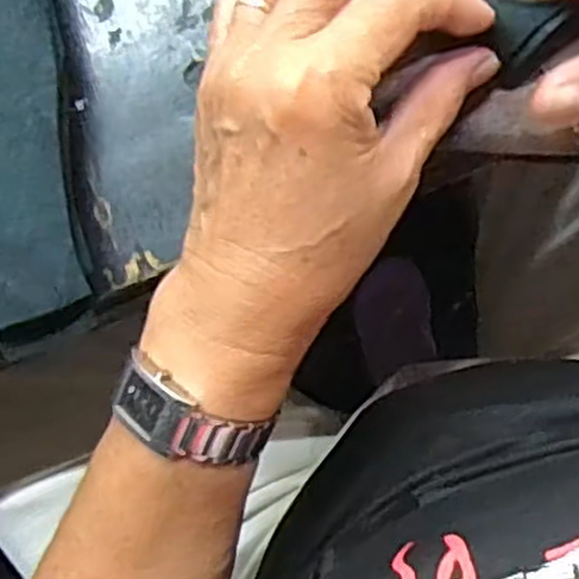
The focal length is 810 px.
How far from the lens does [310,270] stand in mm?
249

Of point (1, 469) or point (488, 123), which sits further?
point (1, 469)

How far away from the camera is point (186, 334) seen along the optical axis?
0.27 m

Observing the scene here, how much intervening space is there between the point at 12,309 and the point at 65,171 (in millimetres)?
54

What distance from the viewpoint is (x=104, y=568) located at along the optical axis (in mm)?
282

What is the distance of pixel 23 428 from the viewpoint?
46.2 centimetres

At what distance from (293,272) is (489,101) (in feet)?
0.33

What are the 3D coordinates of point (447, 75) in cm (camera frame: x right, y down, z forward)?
(5.2, -7.1, 26.9)

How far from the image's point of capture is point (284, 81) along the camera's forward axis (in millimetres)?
228

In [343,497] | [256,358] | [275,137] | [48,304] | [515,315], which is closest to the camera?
[275,137]

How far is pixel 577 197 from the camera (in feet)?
1.33

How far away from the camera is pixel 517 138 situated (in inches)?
11.29

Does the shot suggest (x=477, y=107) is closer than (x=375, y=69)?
No

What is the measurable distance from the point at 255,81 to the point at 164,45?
0.10m

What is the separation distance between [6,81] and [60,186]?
0.146 ft

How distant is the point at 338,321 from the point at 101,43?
69.7cm

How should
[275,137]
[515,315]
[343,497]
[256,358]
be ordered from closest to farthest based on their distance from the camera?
[275,137] < [256,358] < [343,497] < [515,315]

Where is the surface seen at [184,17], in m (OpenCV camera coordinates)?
(-0.041, -0.108, 0.318)

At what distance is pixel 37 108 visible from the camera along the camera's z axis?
296 millimetres

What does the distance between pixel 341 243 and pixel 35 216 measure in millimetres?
120

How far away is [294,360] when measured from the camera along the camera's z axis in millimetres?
268

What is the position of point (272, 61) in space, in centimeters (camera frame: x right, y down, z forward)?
(-0.5, -6.6, 23.3)
